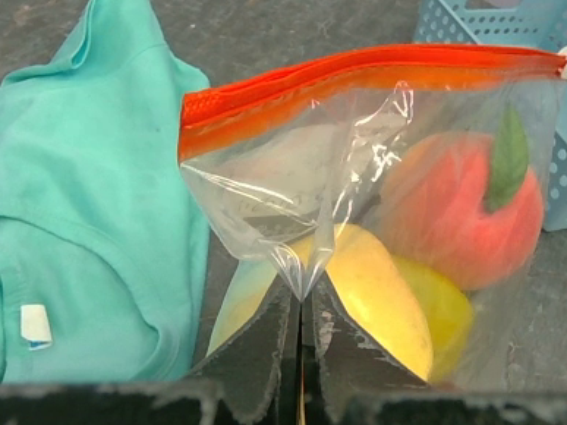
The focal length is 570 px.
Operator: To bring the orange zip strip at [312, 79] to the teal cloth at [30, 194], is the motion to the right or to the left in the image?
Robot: Left.
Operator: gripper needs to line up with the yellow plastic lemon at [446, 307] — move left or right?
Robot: Right.
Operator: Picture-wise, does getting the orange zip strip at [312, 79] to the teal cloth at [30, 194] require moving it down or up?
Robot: Down.
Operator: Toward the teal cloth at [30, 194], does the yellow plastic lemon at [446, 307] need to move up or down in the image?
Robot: Up.
